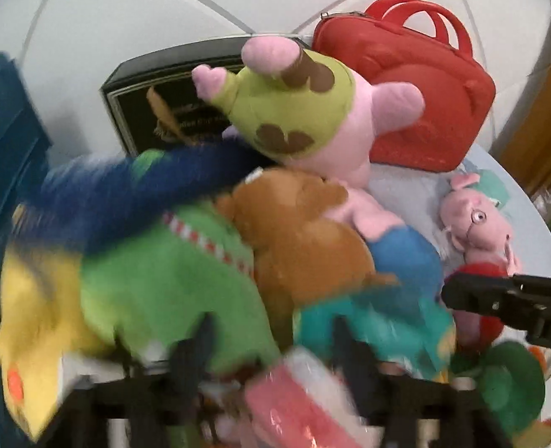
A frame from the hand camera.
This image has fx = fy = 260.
(1) How far from the camera would you say the spot at (x=381, y=241) is?
A) 47.8 cm B) 21.8 cm
Solution: B) 21.8 cm
(2) Is the spot at (x=179, y=270) less than 6 cm away from where the picture was taken?
A) No B) Yes
Solution: A) No
(3) Find the distance between the spot at (x=138, y=185) and the camera.
A) 25.9 cm B) 8.6 cm C) 45.0 cm D) 14.9 cm
Solution: D) 14.9 cm
